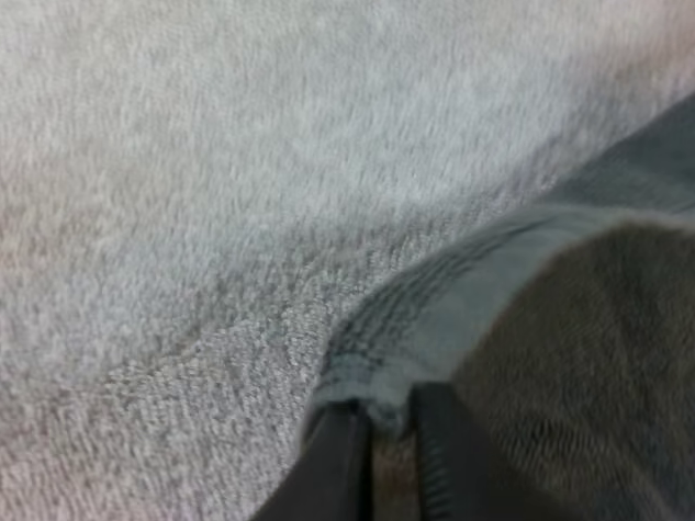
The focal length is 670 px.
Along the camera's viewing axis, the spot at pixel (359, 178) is 20.2 cm out.
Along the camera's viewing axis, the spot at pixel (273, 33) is 20.5 cm out.
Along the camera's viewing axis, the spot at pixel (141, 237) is 17.5 cm out.
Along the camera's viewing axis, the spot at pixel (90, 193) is 17.4 cm out.
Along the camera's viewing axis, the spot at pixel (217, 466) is 16.7 cm out.
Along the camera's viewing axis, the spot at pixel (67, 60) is 18.1 cm out.
